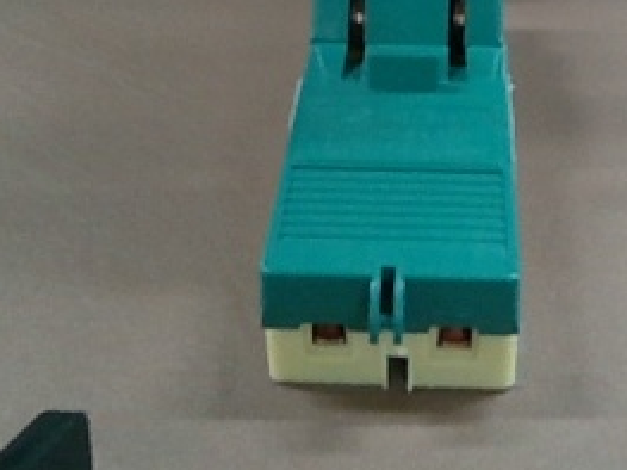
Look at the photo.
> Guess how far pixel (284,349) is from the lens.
164 millimetres
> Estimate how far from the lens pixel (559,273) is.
186 millimetres
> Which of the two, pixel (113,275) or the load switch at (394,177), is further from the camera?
pixel (113,275)
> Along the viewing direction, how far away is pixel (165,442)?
166 millimetres
